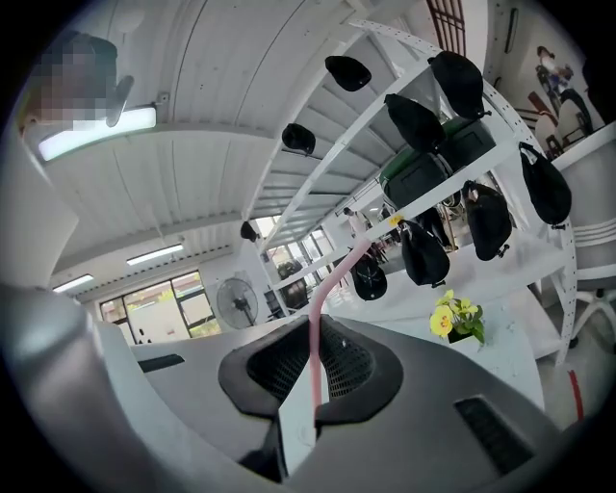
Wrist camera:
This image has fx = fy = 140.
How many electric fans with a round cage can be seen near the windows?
There is one fan.
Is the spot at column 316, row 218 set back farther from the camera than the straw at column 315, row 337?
Yes.
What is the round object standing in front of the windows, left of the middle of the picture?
An electric fan
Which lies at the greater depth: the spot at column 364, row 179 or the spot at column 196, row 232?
It would be the spot at column 196, row 232.
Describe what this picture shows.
A fisheye view from a gripper holding a bent pink tube like a drinking straw, in a bright room with black bags hanging from a white metal rack, a small yellow flower plant on a white table, and a fan near the windows.
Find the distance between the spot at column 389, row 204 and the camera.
Maybe 0.65 m.
